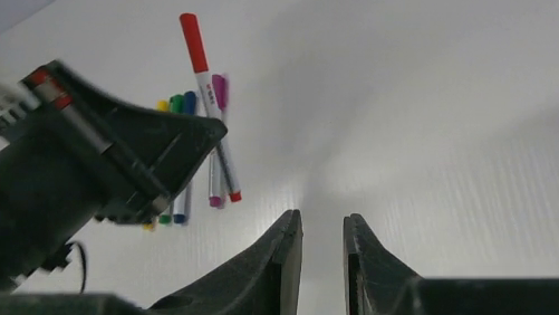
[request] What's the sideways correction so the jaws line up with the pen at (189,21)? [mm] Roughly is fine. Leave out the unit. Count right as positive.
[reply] -107
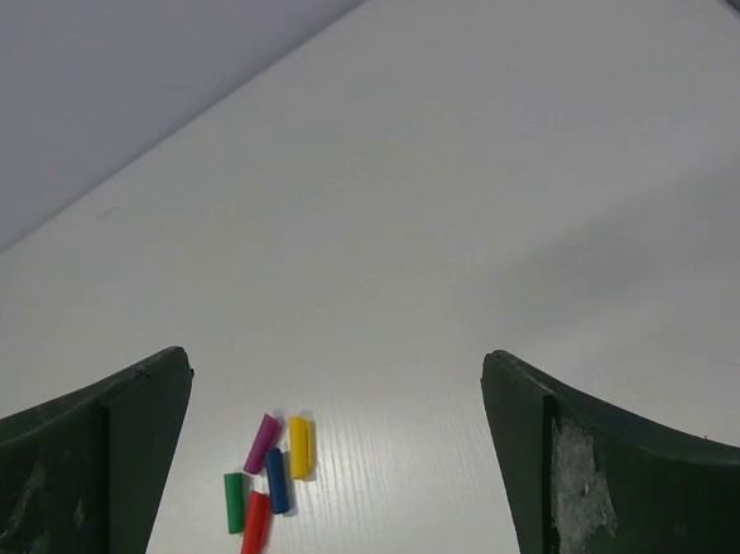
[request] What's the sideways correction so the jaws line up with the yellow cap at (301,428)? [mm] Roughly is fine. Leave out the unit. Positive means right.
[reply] -34
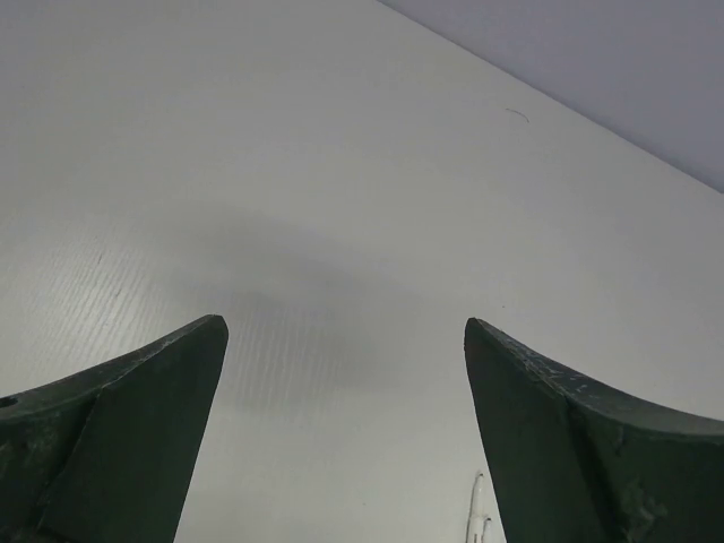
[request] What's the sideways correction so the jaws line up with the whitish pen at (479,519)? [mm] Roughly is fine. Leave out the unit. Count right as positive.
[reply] 84
